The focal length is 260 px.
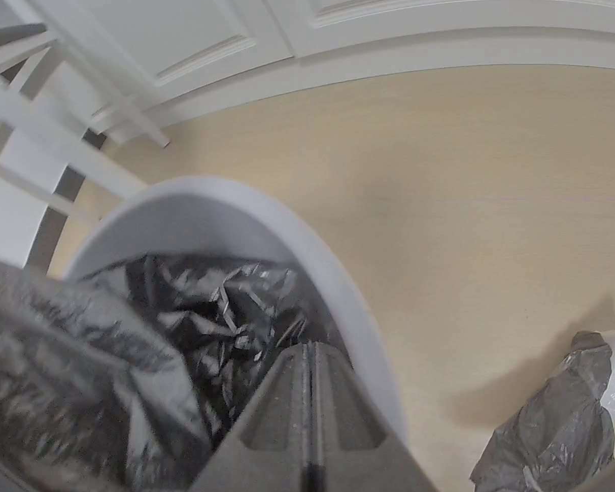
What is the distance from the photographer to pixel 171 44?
0.39m

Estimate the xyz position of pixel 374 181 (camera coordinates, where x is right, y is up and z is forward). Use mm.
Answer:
(94, 89, 352)

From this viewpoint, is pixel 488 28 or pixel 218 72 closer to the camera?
pixel 488 28

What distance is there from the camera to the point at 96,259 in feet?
0.47

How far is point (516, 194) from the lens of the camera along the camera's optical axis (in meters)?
0.27

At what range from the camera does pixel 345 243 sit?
340 millimetres

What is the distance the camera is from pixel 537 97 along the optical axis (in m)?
0.28

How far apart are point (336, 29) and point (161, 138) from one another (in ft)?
1.74

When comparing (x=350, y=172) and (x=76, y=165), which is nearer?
(x=76, y=165)

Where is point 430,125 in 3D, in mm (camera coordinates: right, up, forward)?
(183, 175, 342)

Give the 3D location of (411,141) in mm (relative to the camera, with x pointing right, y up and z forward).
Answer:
(153, 149, 347)

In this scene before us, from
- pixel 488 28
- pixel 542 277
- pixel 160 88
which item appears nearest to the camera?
pixel 542 277

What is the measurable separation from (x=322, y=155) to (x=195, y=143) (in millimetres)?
352

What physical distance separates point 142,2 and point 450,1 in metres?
0.51

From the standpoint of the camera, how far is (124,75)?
0.46 m

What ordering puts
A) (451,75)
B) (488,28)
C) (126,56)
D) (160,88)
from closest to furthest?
1. (488,28)
2. (451,75)
3. (126,56)
4. (160,88)

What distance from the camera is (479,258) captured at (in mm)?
267

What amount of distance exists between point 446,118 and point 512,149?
0.11 metres

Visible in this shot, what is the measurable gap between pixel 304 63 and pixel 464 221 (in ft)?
1.25

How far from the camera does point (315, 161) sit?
0.41 metres

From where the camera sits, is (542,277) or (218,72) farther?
(218,72)

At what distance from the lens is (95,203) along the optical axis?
70.8cm

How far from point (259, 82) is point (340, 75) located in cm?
16.9
